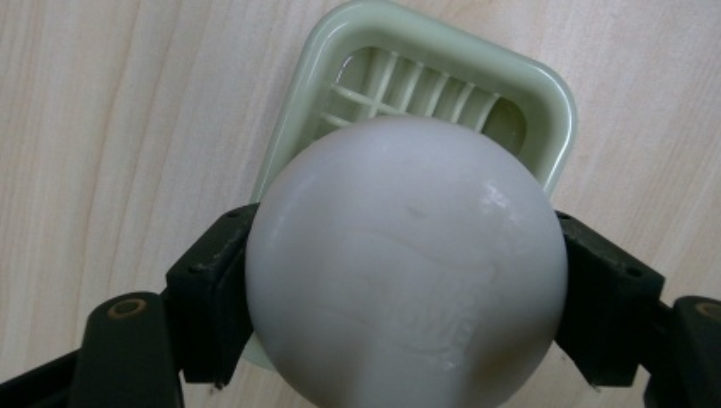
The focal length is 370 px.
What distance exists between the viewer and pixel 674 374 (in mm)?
60

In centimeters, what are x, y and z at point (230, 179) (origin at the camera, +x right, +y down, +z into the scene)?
(-5.1, -1.0, 14.5)

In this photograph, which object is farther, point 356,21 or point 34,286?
point 34,286

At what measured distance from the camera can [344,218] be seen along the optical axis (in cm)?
6.6

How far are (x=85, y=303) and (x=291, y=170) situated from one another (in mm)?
144

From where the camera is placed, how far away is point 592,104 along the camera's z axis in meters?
0.136

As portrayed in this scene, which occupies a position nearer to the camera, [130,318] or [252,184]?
[130,318]

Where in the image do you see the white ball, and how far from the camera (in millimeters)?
(407, 262), 66 millimeters

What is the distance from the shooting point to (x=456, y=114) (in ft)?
0.405

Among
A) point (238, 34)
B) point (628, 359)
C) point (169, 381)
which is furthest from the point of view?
point (238, 34)

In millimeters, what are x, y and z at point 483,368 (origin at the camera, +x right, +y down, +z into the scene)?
(23, 31, 70)

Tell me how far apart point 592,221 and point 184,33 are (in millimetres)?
172

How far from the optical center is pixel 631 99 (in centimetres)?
13.6

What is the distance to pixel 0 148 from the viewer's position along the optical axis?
0.145 meters

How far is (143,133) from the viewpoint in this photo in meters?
0.143

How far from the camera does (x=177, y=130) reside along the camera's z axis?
14.2 centimetres

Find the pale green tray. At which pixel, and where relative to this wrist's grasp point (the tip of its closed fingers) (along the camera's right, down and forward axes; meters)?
(558, 109), offset (0.049, -0.035, -0.005)

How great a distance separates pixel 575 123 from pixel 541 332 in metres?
0.068

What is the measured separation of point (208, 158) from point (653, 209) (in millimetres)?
175
